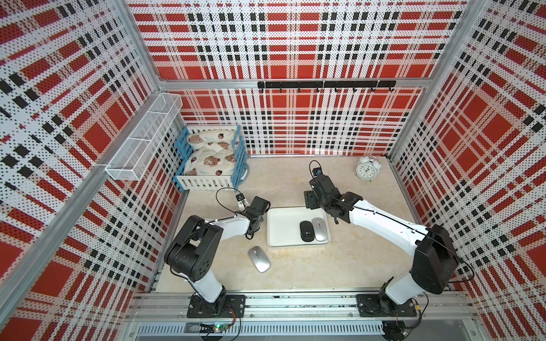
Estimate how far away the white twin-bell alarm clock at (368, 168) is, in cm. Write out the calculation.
Real span ≈ 13.9 cm
Opposite edges: (364, 180), (372, 155)
Span in the image = sqrt((372 - 364)^2 + (180 - 155)^2) = 26 px
Focal length ≈ 210 px
Distance = focal length * real span / span in the image = 210 * 13.9 / 26 = 112.3 cm
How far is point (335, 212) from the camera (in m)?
0.60
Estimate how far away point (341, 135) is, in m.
1.18
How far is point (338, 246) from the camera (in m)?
0.90
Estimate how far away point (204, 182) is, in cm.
103.8
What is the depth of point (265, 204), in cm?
79.2
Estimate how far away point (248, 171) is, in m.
1.15
